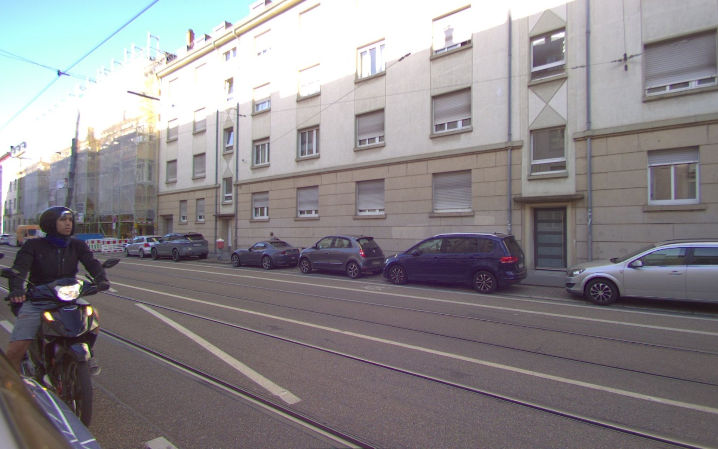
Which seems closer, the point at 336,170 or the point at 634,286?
the point at 634,286

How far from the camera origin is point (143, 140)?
1260 inches

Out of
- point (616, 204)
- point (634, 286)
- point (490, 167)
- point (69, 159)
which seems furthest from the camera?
point (69, 159)

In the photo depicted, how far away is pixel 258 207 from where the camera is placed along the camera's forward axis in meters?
23.1

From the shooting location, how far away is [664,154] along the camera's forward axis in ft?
36.7

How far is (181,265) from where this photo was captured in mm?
19612

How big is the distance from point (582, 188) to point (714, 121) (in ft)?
11.6

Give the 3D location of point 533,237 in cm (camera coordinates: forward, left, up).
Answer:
(1338, -645, -50)

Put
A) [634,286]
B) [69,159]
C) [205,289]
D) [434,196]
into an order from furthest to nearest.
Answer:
[69,159] > [434,196] > [205,289] > [634,286]

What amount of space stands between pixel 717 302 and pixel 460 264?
531 centimetres

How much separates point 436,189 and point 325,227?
6330 millimetres

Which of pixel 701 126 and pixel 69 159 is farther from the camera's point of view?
pixel 69 159

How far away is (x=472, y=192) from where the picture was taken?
14612 mm

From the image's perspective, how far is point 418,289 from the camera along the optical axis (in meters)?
11.1

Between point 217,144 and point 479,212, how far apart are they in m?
19.0

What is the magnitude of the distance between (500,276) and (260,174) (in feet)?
54.6

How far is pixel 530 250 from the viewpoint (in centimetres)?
1322

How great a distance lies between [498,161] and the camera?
14.0m

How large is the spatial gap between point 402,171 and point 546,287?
773cm

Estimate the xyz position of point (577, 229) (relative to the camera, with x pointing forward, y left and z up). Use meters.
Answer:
(12.35, -7.42, -0.21)

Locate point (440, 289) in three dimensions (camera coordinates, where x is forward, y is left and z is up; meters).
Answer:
(11.33, -2.64, -1.94)

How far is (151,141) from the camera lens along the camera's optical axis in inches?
1210

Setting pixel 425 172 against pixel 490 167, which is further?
pixel 425 172
